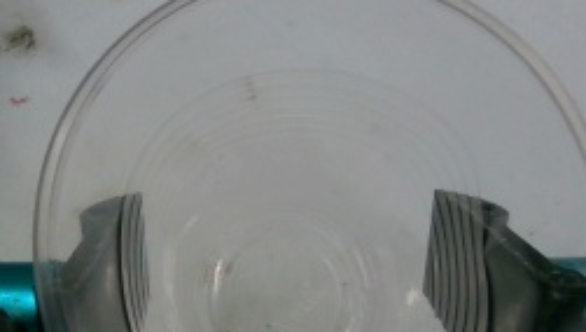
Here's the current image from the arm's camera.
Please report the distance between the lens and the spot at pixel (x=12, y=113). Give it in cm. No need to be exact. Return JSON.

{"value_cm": 28}

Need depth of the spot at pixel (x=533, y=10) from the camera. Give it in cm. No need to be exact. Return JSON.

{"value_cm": 33}

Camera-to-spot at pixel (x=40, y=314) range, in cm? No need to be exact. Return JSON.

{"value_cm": 7}

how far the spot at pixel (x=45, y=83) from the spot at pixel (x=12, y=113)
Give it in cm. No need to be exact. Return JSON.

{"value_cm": 3}

